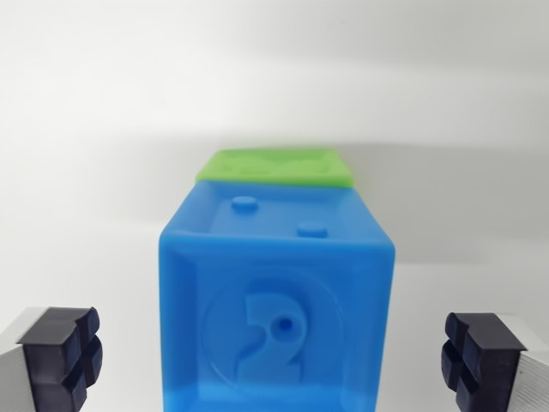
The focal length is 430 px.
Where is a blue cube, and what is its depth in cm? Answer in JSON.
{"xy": [277, 270], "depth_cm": 10.2}
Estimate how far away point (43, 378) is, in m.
0.09
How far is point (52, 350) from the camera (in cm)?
8.9
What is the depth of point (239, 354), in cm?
10.8
